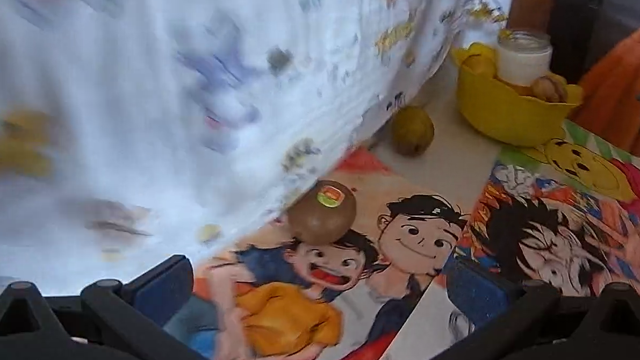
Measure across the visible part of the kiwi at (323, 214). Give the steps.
True size ≈ 6.1 cm
Endpoints: (296, 238), (351, 190)
Size in the image = √((351 − 296)² + (238 − 190)²) = 73 px
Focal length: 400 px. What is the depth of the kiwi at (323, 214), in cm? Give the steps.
Depth = focal length × true size ÷ size in the image = 400 × 6.1 ÷ 73 = 33.4 cm
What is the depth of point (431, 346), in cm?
25.7
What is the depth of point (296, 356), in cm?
24.6
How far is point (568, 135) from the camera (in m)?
0.597
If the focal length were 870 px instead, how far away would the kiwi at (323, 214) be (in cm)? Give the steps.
Depth = focal length × true size ÷ size in the image = 870 × 6.1 ÷ 73 = 72.7 cm
